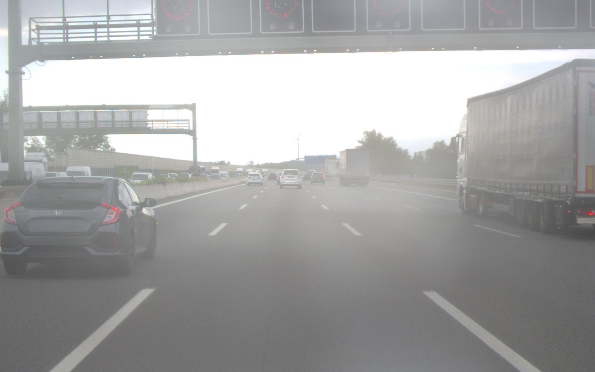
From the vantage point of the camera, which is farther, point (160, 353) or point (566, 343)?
point (566, 343)

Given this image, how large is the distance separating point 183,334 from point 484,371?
3022 mm

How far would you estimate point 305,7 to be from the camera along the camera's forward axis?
118ft

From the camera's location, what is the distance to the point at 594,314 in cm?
1177

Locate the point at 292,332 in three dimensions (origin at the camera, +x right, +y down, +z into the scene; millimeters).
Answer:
(-51, 1379, 10179)

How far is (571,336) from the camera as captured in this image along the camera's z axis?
401 inches

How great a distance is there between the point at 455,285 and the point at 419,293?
3.60ft

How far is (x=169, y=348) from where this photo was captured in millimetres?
9160

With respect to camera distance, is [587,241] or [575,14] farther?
[575,14]

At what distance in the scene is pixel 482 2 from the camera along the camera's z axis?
1420 inches

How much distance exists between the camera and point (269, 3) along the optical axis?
35.8 m

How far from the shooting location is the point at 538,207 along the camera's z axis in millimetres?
28195

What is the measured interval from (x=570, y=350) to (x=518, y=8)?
28.3 metres

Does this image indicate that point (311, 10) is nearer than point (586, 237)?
No

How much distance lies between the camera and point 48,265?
42.5ft

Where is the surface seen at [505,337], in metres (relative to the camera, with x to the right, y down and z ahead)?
(1.94, 1.41, 10.03)

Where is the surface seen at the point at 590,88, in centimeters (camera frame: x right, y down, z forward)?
(632, -210, 2315)

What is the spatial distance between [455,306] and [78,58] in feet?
90.3

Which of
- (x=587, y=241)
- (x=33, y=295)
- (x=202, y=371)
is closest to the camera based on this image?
(x=202, y=371)

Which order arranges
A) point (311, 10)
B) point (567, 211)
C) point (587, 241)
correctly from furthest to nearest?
point (311, 10) → point (587, 241) → point (567, 211)

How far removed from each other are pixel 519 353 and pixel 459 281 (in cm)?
582

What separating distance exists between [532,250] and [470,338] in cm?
1131

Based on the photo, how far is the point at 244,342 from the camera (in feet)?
31.6
